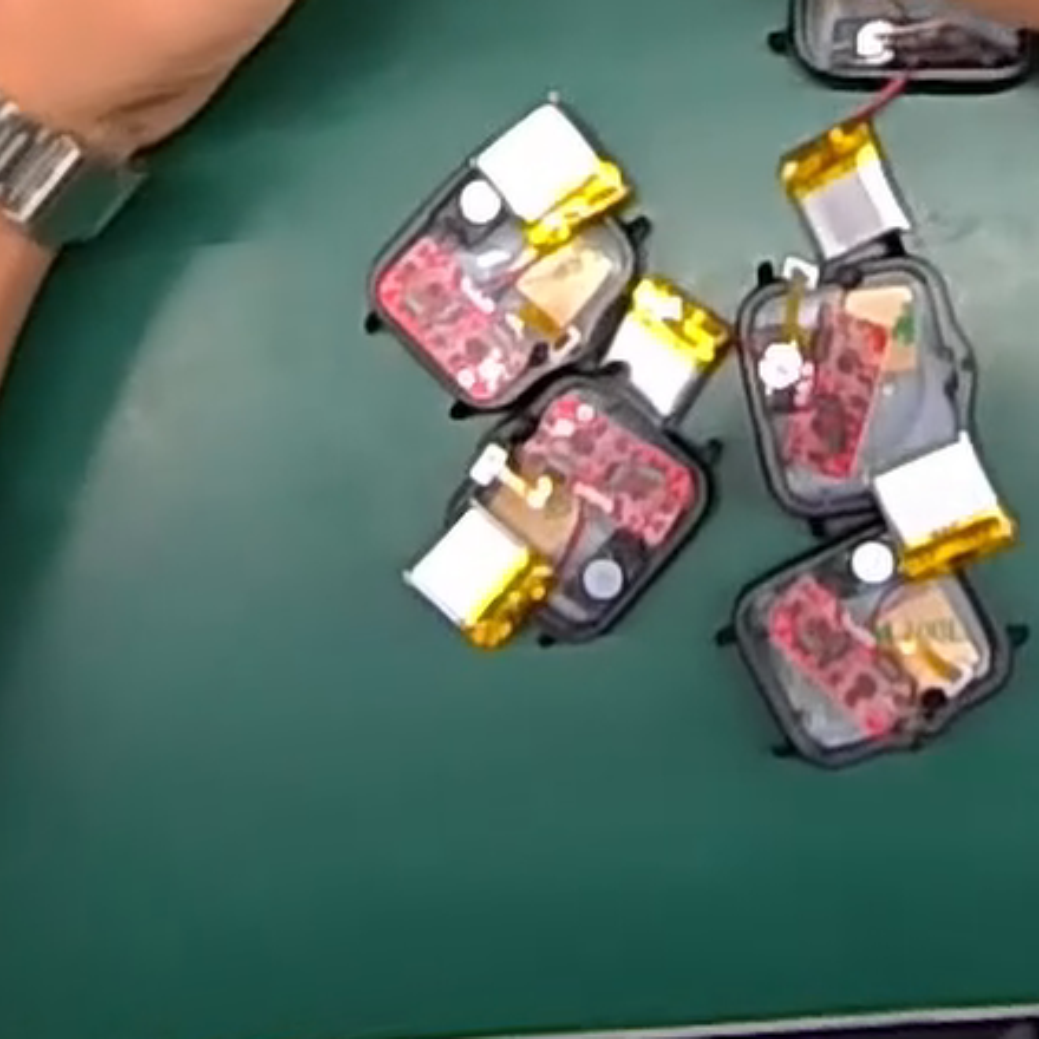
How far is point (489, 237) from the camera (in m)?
0.312
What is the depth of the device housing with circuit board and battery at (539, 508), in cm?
32.1
